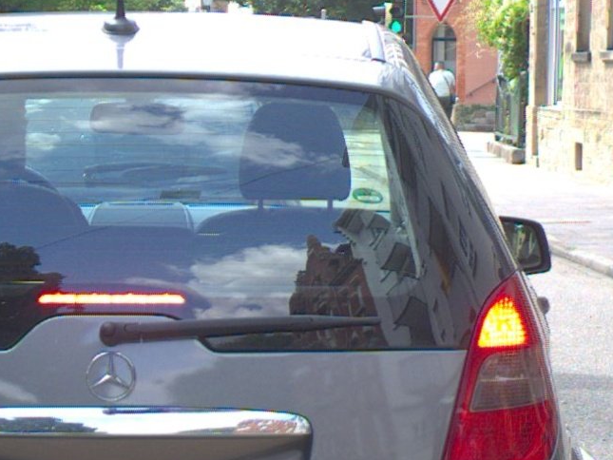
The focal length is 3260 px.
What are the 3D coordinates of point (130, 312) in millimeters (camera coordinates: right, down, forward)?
(-318, 147, 5900)

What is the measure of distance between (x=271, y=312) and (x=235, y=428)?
49 centimetres

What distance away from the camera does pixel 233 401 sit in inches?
220

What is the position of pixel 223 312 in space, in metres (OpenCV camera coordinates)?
(-0.15, 0.15, 6.01)

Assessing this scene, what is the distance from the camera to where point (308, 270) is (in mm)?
5773

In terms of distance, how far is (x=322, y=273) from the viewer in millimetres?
5891

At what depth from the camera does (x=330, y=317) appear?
5751 millimetres

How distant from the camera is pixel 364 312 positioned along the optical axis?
609cm

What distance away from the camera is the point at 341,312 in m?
6.04

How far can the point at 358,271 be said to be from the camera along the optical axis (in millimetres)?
5846

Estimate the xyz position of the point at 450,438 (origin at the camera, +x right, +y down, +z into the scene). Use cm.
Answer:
(25, 36, 562)

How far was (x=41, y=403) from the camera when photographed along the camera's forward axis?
5574 millimetres

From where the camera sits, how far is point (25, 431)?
216 inches
